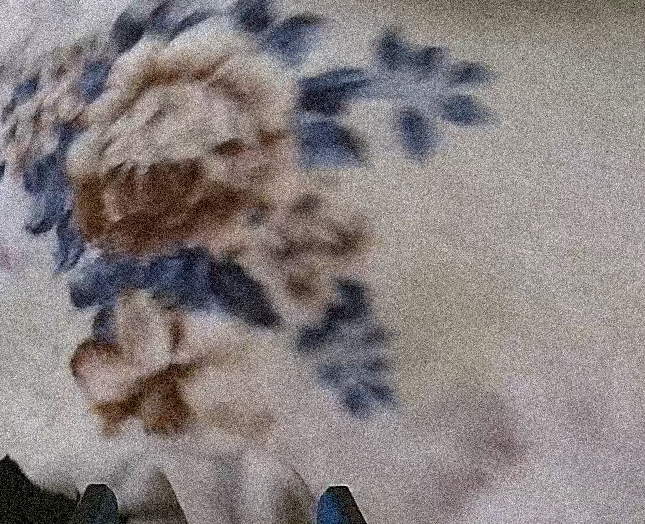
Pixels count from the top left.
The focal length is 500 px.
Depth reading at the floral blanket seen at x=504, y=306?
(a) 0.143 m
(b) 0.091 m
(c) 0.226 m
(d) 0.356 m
a
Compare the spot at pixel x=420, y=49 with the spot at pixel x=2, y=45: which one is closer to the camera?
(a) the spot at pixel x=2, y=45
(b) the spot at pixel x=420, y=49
b
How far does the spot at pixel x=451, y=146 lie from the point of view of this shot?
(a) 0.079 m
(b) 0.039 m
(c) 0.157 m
c
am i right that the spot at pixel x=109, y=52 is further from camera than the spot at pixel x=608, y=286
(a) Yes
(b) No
a
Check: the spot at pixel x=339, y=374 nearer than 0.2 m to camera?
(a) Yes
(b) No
a
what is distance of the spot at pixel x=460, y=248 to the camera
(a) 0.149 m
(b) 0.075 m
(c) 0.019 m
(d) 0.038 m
a
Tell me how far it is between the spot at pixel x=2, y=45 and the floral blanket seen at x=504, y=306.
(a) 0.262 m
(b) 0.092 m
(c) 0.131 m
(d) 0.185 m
a
